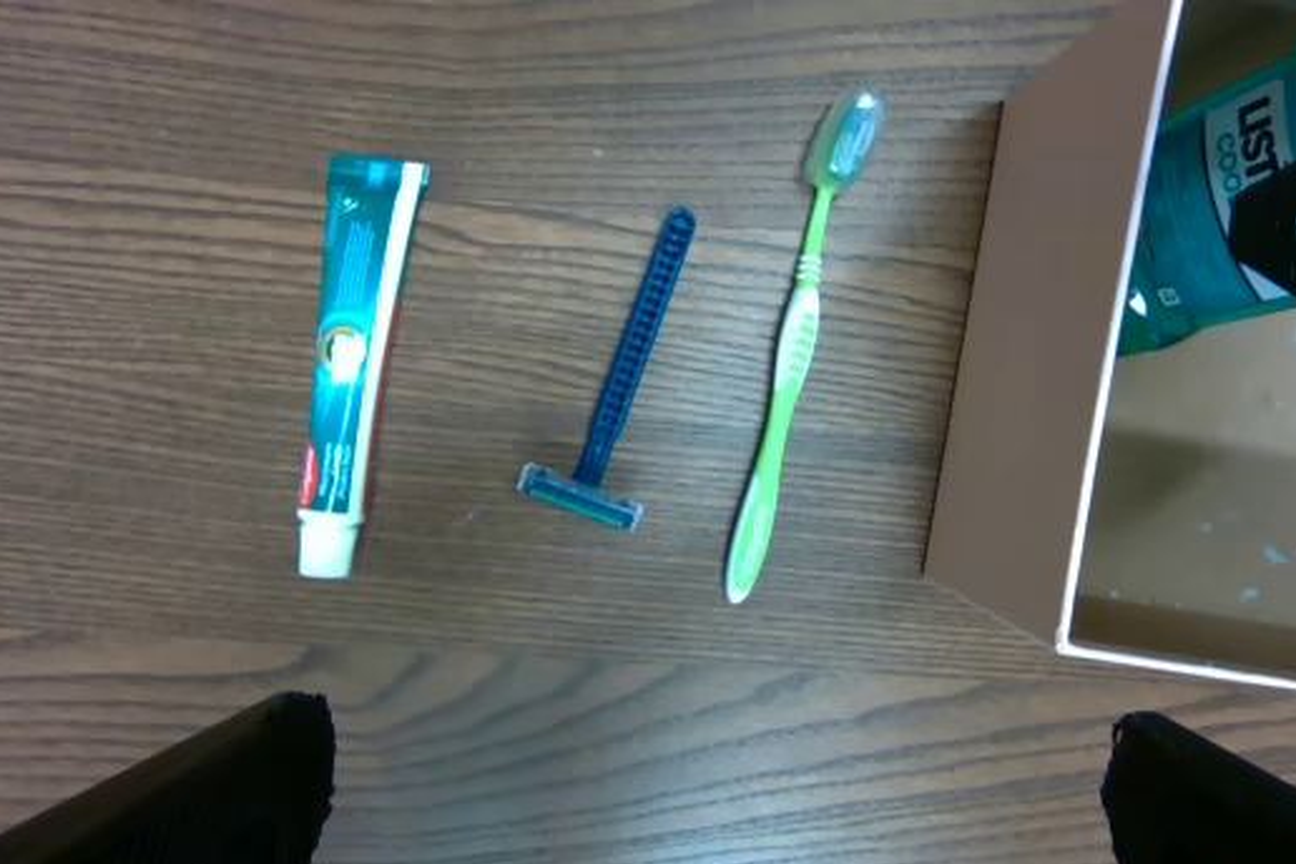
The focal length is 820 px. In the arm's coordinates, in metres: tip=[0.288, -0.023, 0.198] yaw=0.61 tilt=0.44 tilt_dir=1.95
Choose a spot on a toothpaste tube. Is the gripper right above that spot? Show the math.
Toothpaste tube: at (375, 187)
Spot straight below the gripper: (651, 531)
Offset right in the picture ≈ -0.095 m
Offset up in the picture ≈ 0.120 m
Picture right, in the arm's axes = (cos(yaw), sin(yaw)) = (cos(0.61), sin(0.61)) = (0.820, 0.573)
Picture up, in the arm's axes = (-sin(yaw), cos(yaw)) = (-0.573, 0.820)
Move = offset right * picture right + offset up * picture up = -0.095 * (0.820, 0.573) + 0.120 * (-0.573, 0.820) = (-0.147, 0.044) m
New position = tip + move = (0.288, -0.023) + (-0.147, 0.044) = (0.141, 0.021) m
Length of the move = sqrt((-0.147)^2 + 0.044^2) = 0.153 m
Lined up (within 0.02 m)? 0.153 >= 0.02, so no
